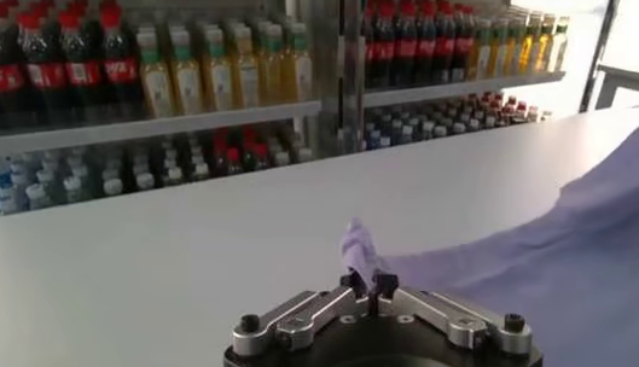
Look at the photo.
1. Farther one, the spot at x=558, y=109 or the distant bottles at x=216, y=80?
spot at x=558, y=109
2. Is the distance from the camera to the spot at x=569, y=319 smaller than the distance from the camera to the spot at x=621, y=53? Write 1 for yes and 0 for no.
1
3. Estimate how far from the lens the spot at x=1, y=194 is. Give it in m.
0.977
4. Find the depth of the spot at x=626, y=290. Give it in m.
0.335
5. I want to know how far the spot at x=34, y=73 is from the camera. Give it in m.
0.858
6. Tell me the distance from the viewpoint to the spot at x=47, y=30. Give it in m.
0.861
